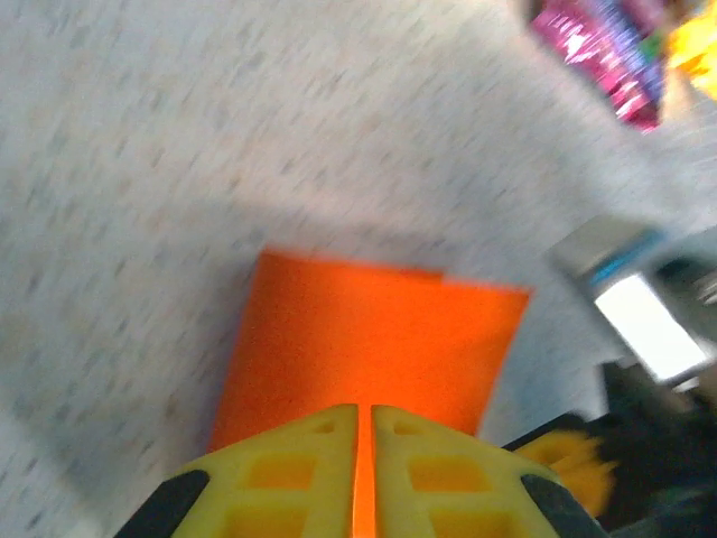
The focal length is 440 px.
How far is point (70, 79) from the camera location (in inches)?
4.24

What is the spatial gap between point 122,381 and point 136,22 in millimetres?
96

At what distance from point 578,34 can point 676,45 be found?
16.4 cm

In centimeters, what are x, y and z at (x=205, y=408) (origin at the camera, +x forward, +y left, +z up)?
(11.4, 4.0, -3.7)

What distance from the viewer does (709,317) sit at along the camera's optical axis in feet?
0.321

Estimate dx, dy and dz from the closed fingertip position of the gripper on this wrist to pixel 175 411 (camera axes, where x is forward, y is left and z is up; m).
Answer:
(0.016, 0.047, -0.002)

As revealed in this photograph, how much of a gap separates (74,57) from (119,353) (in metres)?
0.075

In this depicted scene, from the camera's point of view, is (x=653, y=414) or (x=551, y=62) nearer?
(x=653, y=414)

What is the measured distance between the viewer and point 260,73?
139 mm

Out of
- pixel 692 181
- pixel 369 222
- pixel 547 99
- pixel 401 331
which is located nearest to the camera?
pixel 401 331

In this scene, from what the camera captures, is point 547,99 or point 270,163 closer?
point 270,163

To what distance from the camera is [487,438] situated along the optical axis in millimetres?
172

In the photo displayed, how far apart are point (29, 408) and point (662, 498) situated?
0.152 meters

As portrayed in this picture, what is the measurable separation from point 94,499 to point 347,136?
0.420 ft

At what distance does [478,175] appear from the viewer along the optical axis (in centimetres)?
19.6

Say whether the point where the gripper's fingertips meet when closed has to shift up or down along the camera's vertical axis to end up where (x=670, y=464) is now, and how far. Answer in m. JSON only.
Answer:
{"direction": "down", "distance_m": 0.019}

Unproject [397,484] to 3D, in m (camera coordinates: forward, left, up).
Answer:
(0.061, -0.005, -0.030)

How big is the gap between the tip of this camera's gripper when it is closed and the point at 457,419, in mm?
64

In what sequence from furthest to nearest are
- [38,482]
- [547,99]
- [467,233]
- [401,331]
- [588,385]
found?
1. [547,99]
2. [588,385]
3. [467,233]
4. [401,331]
5. [38,482]

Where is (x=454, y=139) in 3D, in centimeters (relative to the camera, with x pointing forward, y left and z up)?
(19.0, -4.2, 5.6)

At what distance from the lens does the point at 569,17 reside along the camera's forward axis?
0.237 metres

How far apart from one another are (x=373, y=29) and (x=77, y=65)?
0.356 ft

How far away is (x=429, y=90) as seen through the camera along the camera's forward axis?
0.186 m

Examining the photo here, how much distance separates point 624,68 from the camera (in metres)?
0.263

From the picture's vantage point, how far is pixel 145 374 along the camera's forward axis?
0.107 m

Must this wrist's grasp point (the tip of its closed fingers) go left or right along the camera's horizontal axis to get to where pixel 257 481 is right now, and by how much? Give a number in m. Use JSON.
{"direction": "left", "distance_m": 0.017}

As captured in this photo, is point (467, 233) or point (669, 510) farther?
point (467, 233)
